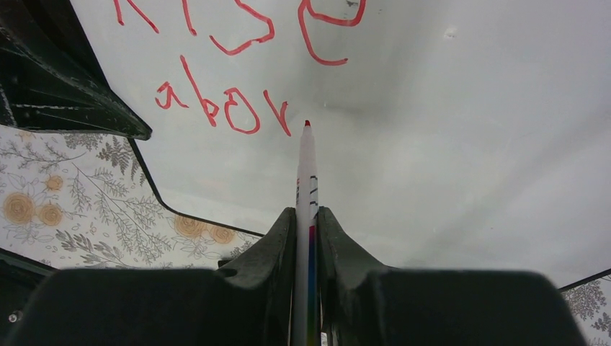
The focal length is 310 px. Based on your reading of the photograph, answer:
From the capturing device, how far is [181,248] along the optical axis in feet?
1.219

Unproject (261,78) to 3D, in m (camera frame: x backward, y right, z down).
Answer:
(-0.181, -0.027, -0.057)

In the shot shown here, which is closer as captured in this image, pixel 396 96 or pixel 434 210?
pixel 396 96

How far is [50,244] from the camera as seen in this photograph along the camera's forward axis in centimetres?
37.9

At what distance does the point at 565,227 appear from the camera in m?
0.226

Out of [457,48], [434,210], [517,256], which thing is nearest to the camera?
[457,48]

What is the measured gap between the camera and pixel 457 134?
0.597ft

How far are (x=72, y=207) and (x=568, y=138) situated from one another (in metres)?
0.480

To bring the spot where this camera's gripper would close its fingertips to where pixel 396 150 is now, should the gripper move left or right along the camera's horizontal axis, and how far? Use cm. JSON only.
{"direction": "right", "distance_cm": 5.8}

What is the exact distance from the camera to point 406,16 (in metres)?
0.138

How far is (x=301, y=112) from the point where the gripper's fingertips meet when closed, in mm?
74

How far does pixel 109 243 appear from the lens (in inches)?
14.78

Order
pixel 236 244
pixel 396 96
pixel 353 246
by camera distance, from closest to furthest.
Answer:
pixel 353 246, pixel 396 96, pixel 236 244

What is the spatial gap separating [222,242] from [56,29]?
25.5cm

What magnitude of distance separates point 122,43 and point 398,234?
10.03 inches

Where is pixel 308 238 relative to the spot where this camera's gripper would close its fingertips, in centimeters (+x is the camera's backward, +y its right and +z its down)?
(3.1, 0.1, 0.5)

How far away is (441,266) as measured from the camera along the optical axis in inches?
12.48

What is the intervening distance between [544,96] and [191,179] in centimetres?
26.4

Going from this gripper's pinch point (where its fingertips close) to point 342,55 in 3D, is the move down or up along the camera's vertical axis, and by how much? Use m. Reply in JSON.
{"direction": "up", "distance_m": 0.080}

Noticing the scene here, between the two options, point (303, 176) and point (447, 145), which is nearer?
point (303, 176)

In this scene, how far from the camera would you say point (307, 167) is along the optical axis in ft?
0.497

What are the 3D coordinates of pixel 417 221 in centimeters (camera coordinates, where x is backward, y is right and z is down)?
(-26.2, 9.1, 3.8)

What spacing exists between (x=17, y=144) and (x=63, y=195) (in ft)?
0.270

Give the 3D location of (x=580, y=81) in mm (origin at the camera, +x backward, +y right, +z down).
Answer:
(-143, 126, -44)

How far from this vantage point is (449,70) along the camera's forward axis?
0.502 feet
